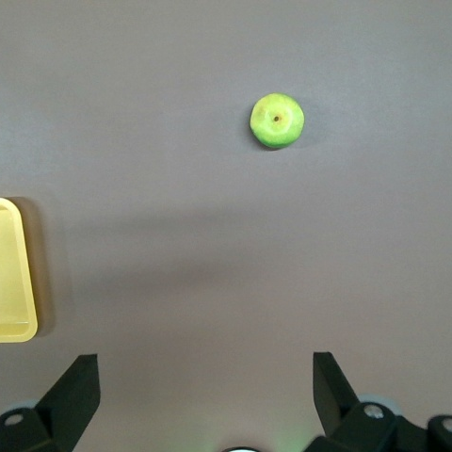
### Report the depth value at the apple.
around 52.9 centimetres

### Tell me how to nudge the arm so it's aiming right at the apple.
right by 8.3 centimetres and up by 16.9 centimetres

